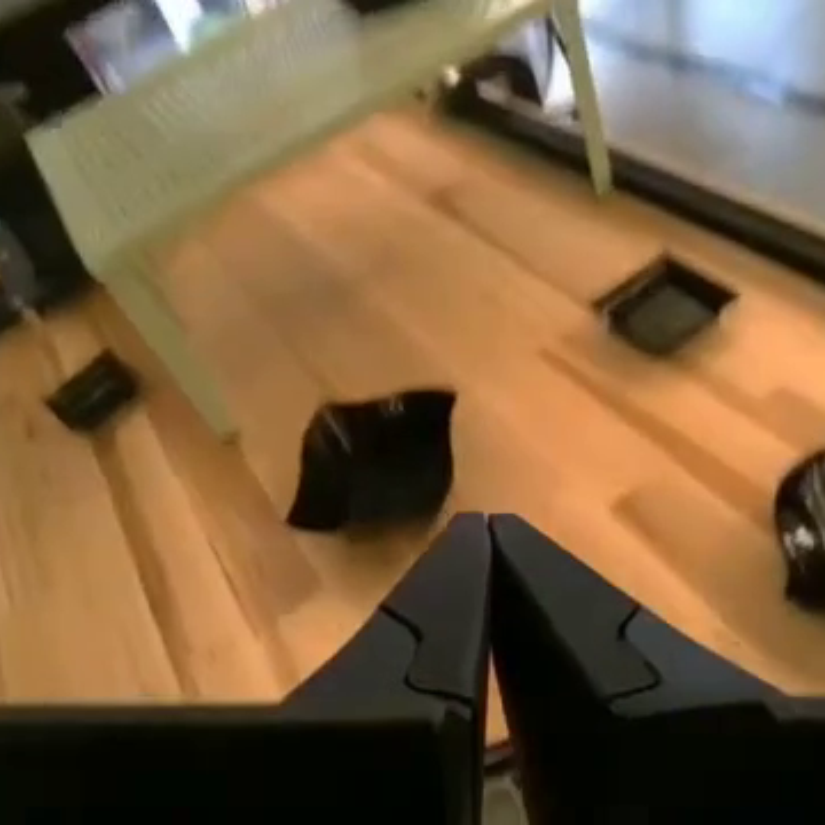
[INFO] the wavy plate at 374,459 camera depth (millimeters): 412
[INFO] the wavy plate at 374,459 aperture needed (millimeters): 82
